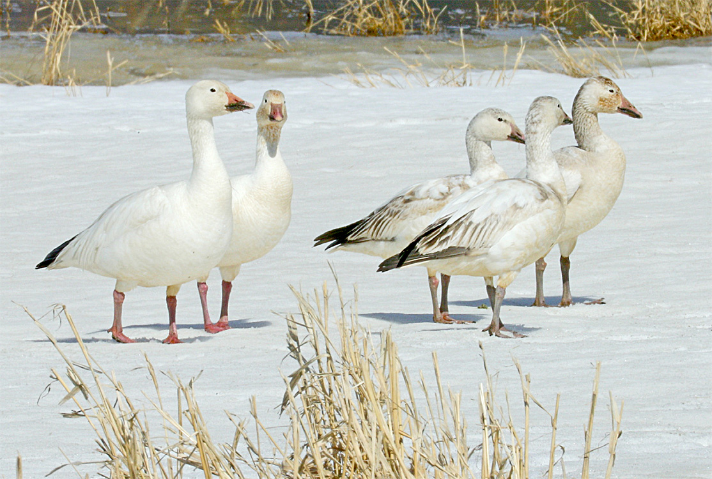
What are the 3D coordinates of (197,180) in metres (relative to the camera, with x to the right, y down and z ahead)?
(-0.95, -0.35, 12.25)

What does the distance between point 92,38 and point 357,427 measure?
39.4 meters

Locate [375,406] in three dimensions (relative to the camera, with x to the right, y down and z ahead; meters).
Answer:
(0.06, 0.48, 5.91)

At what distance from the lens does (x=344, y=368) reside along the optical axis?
6.23 metres

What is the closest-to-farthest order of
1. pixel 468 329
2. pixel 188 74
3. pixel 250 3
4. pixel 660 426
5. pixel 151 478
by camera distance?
pixel 151 478 < pixel 660 426 < pixel 468 329 < pixel 188 74 < pixel 250 3

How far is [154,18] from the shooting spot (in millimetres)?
50406

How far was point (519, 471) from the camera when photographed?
598 cm

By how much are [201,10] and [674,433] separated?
45950mm

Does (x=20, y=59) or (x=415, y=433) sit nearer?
(x=415, y=433)

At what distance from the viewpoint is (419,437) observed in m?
6.02

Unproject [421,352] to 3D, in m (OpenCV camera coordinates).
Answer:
(0.36, 0.62, 11.23)

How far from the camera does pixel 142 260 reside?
12187 millimetres

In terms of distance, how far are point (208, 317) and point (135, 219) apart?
5.08ft

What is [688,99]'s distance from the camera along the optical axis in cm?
2809

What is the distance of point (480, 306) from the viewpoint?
52.1 ft

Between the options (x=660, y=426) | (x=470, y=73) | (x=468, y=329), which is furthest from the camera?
(x=470, y=73)

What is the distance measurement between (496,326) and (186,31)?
35634mm

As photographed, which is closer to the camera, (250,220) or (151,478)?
(151,478)

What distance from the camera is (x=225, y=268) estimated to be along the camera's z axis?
1445 cm

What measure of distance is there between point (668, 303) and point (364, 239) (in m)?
2.35

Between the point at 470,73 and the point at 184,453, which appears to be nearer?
the point at 184,453

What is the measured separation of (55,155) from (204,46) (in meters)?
18.3

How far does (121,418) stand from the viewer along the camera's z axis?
253 inches
